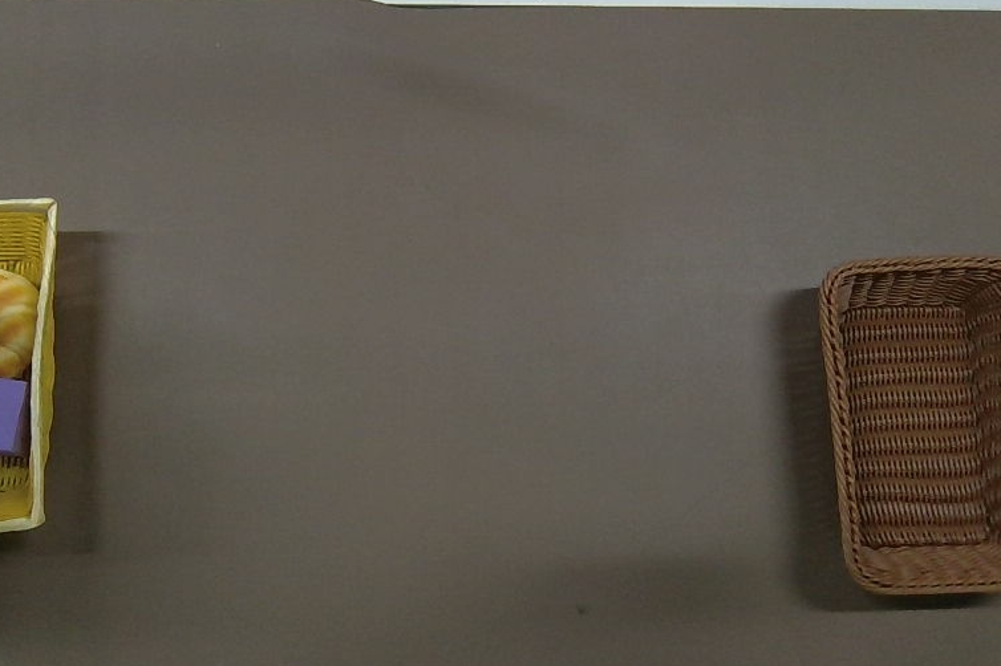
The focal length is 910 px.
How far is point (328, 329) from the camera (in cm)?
88.5
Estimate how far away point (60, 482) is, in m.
0.856
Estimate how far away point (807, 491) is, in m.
0.865
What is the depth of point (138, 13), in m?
0.926
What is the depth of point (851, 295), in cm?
85.8
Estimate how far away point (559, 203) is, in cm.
90.0
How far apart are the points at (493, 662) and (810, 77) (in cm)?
66.2
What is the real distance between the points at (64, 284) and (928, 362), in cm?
83.3
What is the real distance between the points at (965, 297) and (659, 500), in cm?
34.8
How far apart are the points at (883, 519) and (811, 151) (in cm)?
36.5
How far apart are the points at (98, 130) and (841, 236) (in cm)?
74.4
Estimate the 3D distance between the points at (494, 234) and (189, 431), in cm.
35.2
